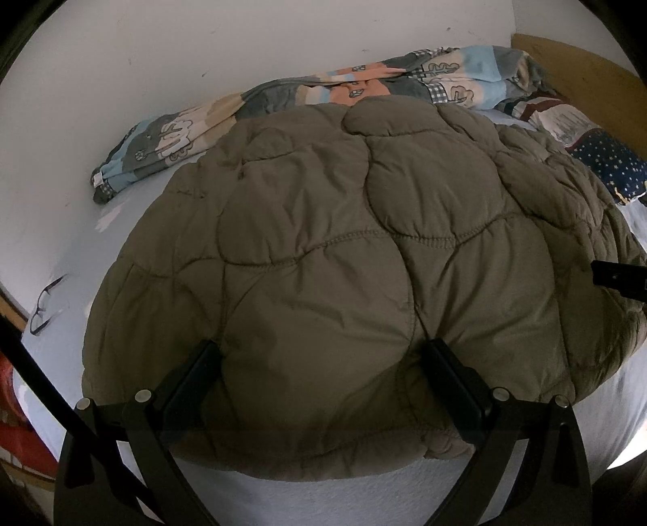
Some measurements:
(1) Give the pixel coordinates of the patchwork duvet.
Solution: (x=323, y=97)
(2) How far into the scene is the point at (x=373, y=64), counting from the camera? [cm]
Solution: 63.0
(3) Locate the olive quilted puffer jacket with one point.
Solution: (x=347, y=275)
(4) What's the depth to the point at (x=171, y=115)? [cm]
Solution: 74.5
